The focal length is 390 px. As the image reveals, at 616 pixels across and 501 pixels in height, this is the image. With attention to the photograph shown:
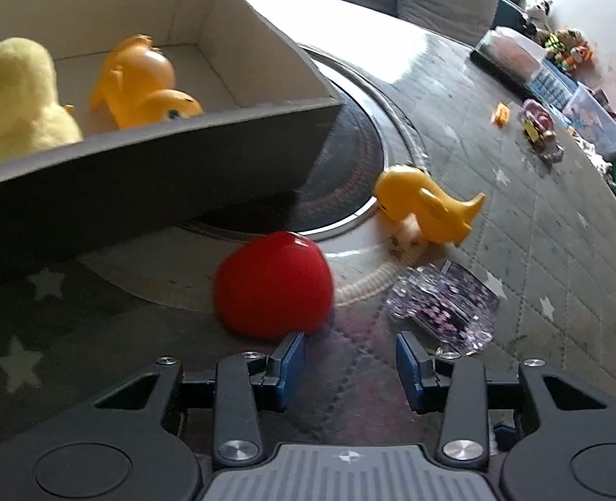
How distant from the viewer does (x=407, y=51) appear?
0.480m

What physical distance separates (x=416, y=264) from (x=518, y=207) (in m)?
0.173

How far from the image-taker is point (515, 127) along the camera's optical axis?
1.526 feet

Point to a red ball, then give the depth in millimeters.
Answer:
(274, 284), 171 millimeters

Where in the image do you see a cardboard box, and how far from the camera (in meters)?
[224, 125], 0.155 meters

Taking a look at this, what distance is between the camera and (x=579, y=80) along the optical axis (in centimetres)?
173.4

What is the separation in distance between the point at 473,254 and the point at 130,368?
0.239 meters

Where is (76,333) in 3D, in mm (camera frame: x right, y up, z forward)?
(-106, -37, 150)

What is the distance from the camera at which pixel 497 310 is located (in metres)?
0.245

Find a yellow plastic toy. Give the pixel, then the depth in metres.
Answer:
(427,206), 0.236 metres

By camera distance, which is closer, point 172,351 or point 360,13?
point 172,351

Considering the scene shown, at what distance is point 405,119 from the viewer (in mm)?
353

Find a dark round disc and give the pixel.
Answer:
(349, 162)

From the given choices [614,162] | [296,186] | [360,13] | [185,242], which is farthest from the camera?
[614,162]

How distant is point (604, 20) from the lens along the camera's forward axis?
58.24 inches

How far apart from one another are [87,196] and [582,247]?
44.5 centimetres

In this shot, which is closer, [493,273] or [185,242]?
[185,242]

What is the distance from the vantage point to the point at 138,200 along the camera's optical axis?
16.2 cm

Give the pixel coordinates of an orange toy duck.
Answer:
(141,89)

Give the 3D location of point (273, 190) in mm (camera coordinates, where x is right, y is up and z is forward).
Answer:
(-21, 36, 230)

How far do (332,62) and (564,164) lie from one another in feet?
1.222

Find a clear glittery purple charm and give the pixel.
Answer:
(445, 310)

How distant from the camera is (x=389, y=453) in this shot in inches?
2.38
